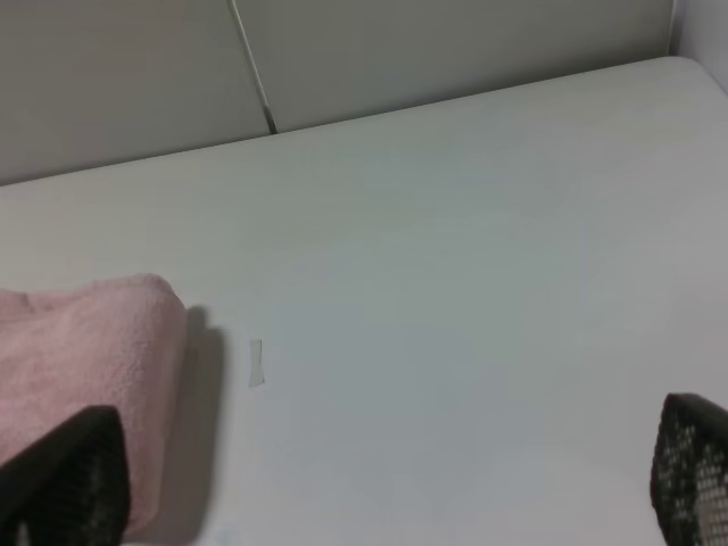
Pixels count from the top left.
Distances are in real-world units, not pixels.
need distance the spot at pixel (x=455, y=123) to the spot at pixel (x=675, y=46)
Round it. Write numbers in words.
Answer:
twenty-three centimetres
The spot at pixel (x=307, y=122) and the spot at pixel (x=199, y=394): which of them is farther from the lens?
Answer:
the spot at pixel (x=307, y=122)
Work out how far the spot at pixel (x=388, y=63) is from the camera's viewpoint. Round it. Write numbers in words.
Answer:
sixty-seven centimetres
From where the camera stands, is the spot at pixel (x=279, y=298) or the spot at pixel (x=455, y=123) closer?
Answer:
the spot at pixel (x=279, y=298)
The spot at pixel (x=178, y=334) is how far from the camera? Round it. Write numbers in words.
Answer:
forty-eight centimetres
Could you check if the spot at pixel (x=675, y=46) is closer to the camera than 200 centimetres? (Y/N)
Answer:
Y
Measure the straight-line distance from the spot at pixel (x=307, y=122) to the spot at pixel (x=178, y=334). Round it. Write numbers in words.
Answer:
thirty-one centimetres
